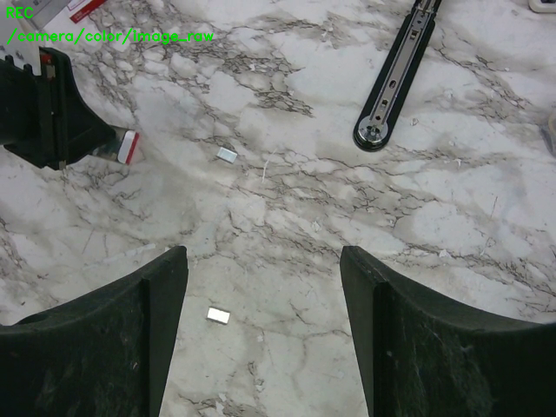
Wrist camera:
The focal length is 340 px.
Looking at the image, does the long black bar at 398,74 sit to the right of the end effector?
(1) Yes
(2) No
1
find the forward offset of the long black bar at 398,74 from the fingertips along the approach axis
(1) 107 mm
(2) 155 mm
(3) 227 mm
3
